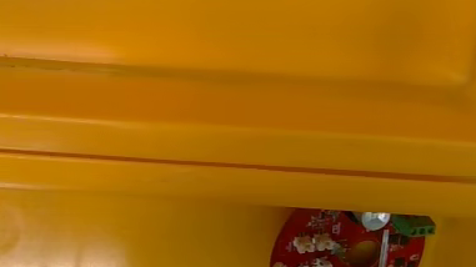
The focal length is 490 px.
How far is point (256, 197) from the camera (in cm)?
19.4
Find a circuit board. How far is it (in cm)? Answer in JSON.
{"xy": [331, 258], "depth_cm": 26.3}
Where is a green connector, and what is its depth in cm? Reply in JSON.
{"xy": [406, 225], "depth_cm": 25.9}
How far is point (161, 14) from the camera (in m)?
0.236
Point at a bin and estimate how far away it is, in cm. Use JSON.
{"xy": [115, 23], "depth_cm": 23.7}
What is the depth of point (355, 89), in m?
0.243
